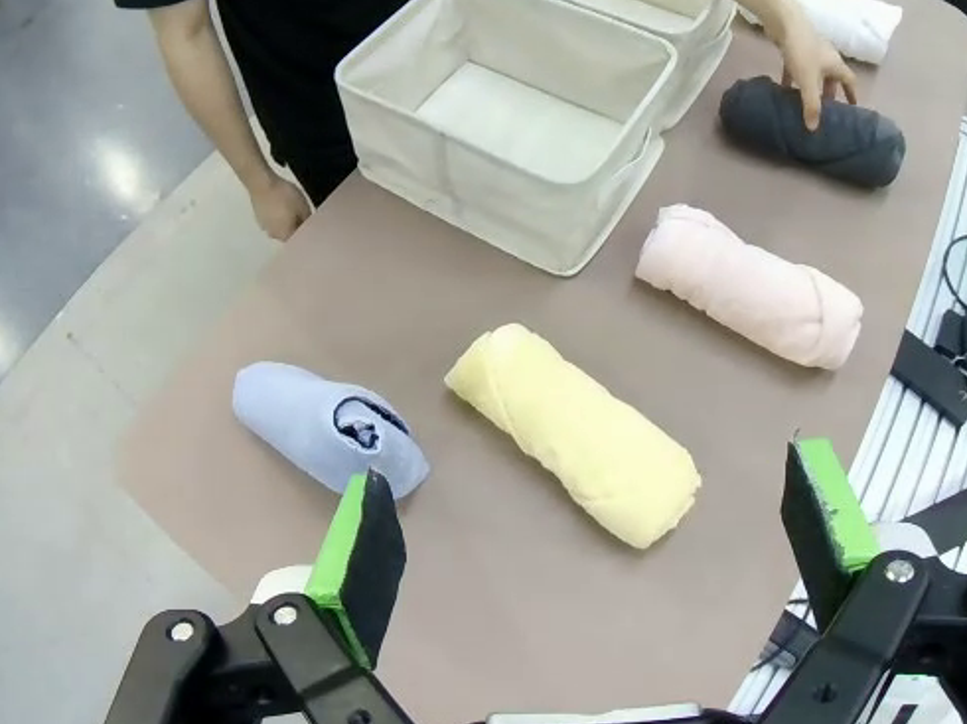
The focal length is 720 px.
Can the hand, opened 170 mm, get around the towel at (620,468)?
yes
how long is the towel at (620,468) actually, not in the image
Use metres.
Roughly 0.220 m.
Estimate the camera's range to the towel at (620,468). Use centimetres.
Depth: 53.4 cm.
